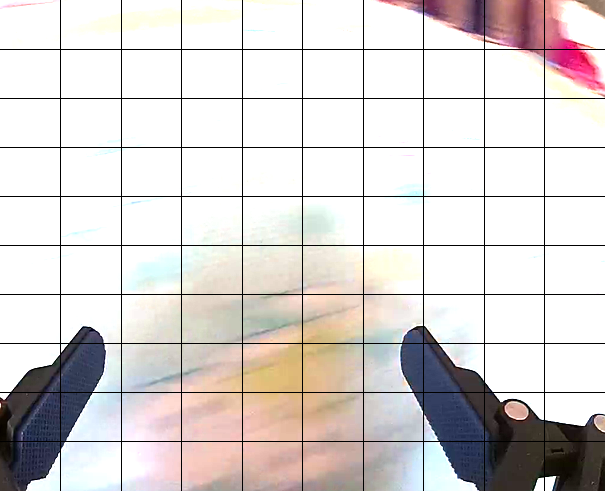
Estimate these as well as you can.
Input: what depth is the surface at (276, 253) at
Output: 17.6 centimetres
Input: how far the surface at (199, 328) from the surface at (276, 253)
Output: 5.3 centimetres
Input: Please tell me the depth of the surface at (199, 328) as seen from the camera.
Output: 14.7 centimetres
